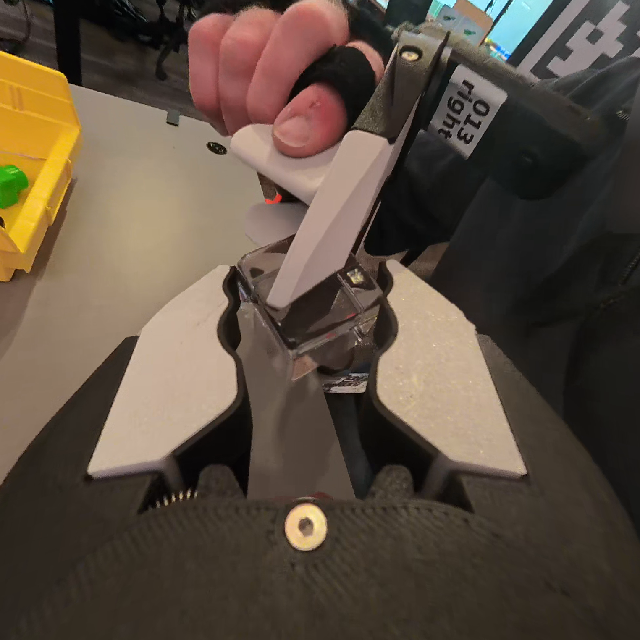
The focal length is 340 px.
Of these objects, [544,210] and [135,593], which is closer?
[135,593]

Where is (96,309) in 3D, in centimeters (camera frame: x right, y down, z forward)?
(-21.4, -1.1, 31.5)

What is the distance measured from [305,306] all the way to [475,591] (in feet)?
0.28

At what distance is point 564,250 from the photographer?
0.28 m

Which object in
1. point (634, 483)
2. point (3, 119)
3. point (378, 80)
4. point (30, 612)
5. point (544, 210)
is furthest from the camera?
point (3, 119)

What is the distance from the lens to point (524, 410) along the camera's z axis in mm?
74

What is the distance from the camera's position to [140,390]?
0.07 metres

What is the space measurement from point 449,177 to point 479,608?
403 mm

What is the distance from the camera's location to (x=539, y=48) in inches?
23.62

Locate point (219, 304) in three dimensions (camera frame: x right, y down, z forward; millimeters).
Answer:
(-30, -5, 100)

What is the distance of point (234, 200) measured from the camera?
495 mm

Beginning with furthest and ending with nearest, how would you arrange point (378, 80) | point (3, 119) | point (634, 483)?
point (3, 119) → point (634, 483) → point (378, 80)

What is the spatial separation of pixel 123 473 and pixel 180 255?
375 mm

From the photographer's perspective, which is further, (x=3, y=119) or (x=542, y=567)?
(x=3, y=119)

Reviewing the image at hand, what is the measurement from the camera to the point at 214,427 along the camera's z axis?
6.8cm

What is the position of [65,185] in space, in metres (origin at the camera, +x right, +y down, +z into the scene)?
(-0.268, -0.142, 0.335)

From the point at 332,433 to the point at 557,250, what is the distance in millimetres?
266

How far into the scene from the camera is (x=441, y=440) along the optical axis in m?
0.07

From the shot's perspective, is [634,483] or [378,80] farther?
[634,483]

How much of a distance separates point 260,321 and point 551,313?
0.28m

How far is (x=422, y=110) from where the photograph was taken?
14.8cm

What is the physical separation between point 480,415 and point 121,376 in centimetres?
7.9

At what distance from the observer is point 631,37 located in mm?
546
